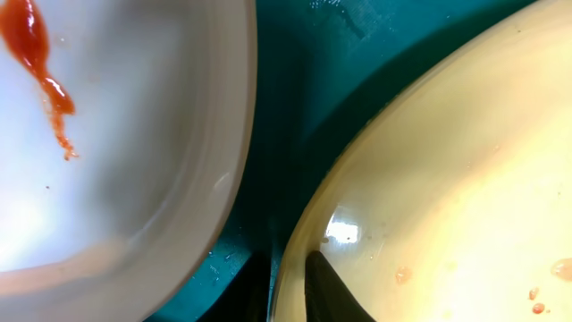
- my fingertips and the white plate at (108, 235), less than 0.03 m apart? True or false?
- False
